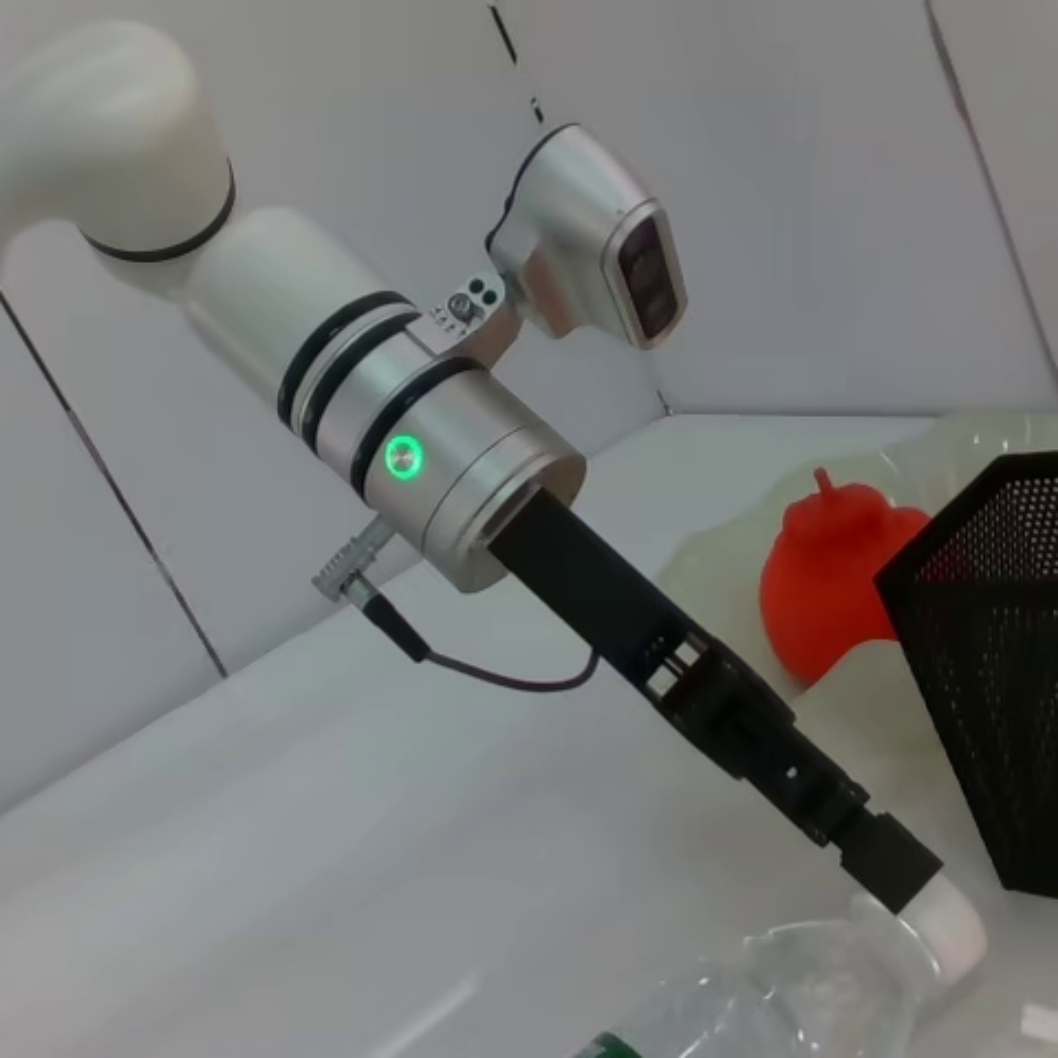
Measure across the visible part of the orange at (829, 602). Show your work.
Real span ≈ 8.4 cm
Opposite edges: (801, 682), (870, 487)
Apparent span = √((870 - 801)² + (682 - 487)²) = 207 px
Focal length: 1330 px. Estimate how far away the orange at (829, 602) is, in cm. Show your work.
Distance from the camera = focal length · real span / apparent span = 1330 · 8.4 / 207 = 54.0 cm
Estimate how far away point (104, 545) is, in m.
0.91
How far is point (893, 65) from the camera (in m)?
0.67
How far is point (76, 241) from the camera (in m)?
0.88
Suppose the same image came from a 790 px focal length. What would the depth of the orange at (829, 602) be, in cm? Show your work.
Distance from the camera = focal length · real span / apparent span = 790 · 8.4 / 207 = 32.1 cm
